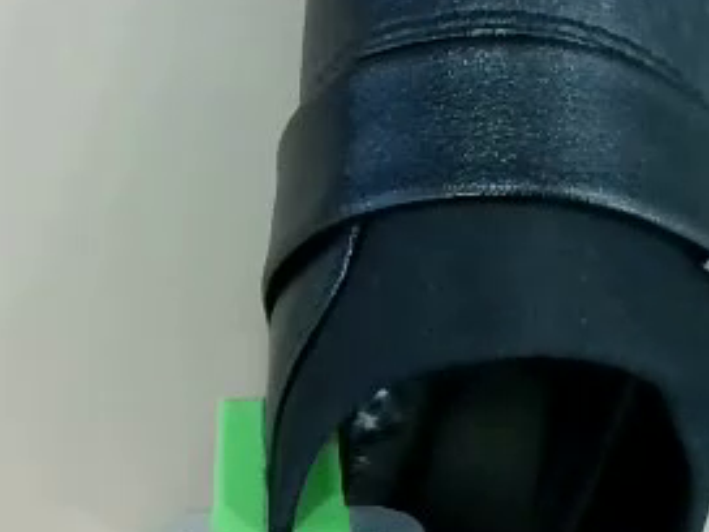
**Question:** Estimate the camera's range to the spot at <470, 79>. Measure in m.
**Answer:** The camera is 0.113 m from the spot at <470, 79>.

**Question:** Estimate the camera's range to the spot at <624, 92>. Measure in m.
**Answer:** The camera is 0.112 m from the spot at <624, 92>.

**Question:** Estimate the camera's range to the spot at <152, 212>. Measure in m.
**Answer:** The camera is 0.204 m from the spot at <152, 212>.

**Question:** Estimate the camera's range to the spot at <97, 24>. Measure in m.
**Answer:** The camera is 0.192 m from the spot at <97, 24>.

